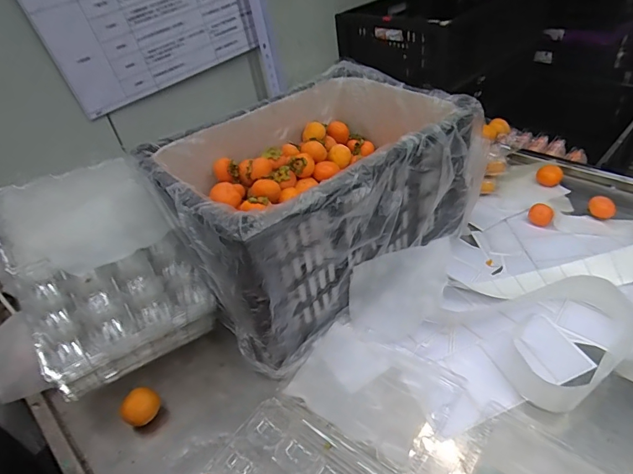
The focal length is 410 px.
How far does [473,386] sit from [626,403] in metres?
0.201

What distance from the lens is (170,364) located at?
2.303 feet

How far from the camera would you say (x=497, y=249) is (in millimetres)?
806

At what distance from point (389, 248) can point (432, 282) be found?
122 millimetres

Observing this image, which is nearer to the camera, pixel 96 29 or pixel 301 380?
pixel 301 380

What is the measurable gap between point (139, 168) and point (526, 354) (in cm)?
66.4

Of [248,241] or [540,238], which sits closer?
[248,241]

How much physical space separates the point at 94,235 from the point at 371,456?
1.730ft

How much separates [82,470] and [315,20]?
124.5 cm

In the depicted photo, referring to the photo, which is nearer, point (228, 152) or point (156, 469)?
point (156, 469)

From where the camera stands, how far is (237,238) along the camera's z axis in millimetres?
477

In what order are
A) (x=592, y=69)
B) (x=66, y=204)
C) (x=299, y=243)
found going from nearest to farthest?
(x=299, y=243), (x=66, y=204), (x=592, y=69)

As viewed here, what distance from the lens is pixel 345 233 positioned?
1.897 feet

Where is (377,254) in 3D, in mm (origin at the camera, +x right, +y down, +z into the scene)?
(108, 32, 709)

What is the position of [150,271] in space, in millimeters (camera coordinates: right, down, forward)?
(-260, 54, 659)

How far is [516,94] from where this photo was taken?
4.468 ft

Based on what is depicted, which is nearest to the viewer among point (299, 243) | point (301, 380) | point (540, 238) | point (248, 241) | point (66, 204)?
point (248, 241)

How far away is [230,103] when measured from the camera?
3.905ft

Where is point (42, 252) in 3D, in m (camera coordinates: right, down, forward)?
(-0.402, 0.023, 0.626)

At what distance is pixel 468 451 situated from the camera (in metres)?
0.514

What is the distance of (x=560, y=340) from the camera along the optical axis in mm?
621

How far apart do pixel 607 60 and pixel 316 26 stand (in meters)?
1.112

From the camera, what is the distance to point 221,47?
106.6 cm
